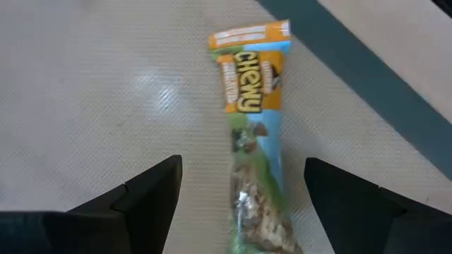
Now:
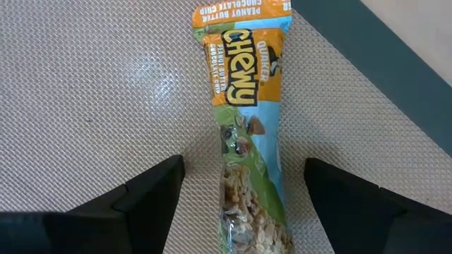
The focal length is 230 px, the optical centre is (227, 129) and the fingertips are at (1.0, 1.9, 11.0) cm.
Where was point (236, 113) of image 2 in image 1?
[245, 119]
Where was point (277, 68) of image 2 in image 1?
[278, 82]
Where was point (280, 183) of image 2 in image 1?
[280, 177]
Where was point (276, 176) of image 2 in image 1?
[277, 171]
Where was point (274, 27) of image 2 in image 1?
[276, 49]
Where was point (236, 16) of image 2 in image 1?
[245, 40]
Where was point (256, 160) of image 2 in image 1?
[261, 158]
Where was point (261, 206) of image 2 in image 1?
[265, 195]
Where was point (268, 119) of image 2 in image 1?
[271, 124]
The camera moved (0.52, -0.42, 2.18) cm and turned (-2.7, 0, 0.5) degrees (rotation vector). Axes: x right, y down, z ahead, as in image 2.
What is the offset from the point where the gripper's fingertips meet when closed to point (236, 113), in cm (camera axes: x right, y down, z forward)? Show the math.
Match in image 1: (245, 119)
Lens distortion: small
Corrected for the turn = (245, 119) rotated by (2.7, 0, -0.5) degrees = (245, 108)
Disparity in x = 245 − 236 = 9 px, too small to triangulate
Depth ≈ 9.6 cm
Right of the camera = (x − centre x) × depth ÷ focal length = (236 − 227) × 9.6 ÷ 230 = 0.4 cm
Down from the camera = (y − centre y) × depth ÷ focal length = (113 − 129) × 9.6 ÷ 230 = -0.7 cm
Offset = (right, down, depth) − fingertips = (0.4, -0.7, 9.6) − (1.0, 1.9, 11.0) = (-0.6, -2.6, -1.4) cm
If I closed now, would that point be between the fingertips? no
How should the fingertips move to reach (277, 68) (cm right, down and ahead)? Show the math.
Match in image 1: (278, 82)
Lens distortion: small
Corrected for the turn = (278, 82) rotated by (2.7, 0, -0.5) degrees = (278, 70)
Disparity in y = 70 − 68 = 2 px, too small to triangulate
Depth ≈ 9.9 cm
Right of the camera = (x − centre x) × depth ÷ focal length = (277 − 227) × 9.9 ÷ 230 = 2.2 cm
Down from the camera = (y − centre y) × depth ÷ focal length = (68 − 129) × 9.9 ÷ 230 = -2.6 cm
Offset = (right, down, depth) − fingertips = (2.2, -2.6, 9.9) − (1.0, 1.9, 11.0) = (1.2, -4.5, -1.1) cm
If I closed now, would that point be between the fingertips? no
